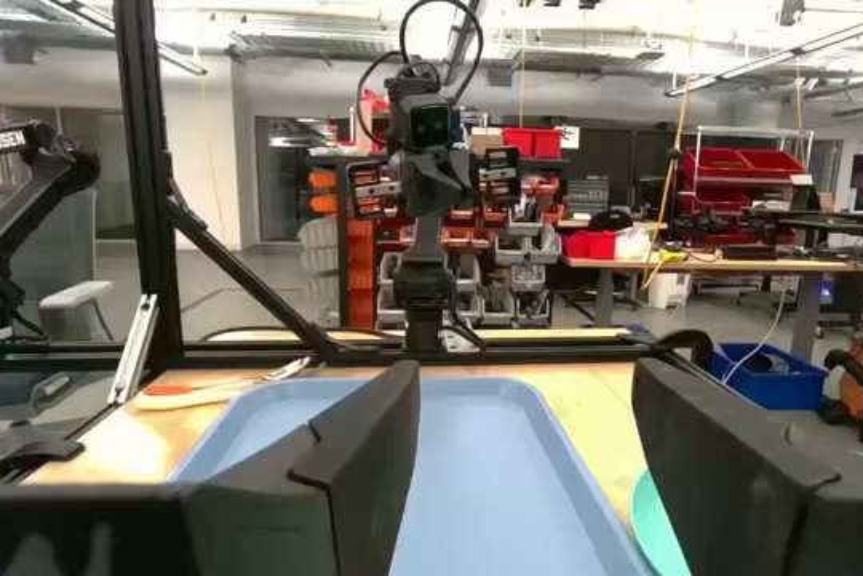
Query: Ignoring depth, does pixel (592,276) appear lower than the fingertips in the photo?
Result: No.
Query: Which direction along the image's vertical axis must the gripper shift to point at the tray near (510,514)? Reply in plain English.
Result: The gripper, to aim squarely at the tray near (510,514), must move in the image down.
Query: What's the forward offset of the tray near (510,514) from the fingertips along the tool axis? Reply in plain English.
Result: The forward distance from the fingertips along the gripper's pointing direction to the tray near (510,514) is 0.228 meters.
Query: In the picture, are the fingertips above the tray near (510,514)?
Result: Yes.
